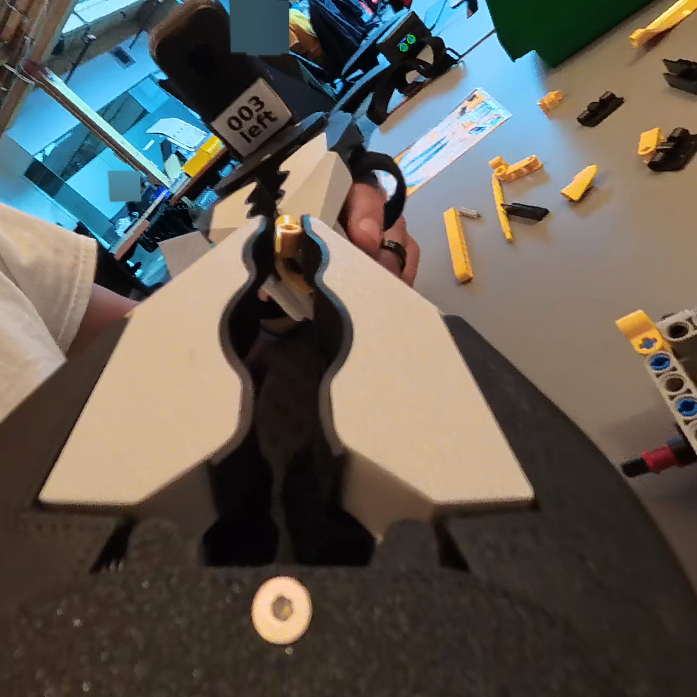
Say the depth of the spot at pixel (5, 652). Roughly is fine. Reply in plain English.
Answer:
I'd estimate 2 in.
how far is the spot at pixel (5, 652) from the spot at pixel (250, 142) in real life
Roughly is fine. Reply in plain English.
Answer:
They're about 10 in apart.
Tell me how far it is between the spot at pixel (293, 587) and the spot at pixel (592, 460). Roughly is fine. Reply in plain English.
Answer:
It comes to 2 in.
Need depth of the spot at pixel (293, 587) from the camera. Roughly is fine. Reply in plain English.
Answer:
Roughly 2 in from the viewpoint.
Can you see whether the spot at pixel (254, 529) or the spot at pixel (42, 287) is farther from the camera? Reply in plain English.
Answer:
The spot at pixel (42, 287) sits farther back.
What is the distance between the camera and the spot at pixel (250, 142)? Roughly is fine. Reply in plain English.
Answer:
I'd estimate 10 in.
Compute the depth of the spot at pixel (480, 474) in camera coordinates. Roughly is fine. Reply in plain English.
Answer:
Depth: 3 in.
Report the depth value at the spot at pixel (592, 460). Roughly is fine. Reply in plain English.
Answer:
Close to 3 in.
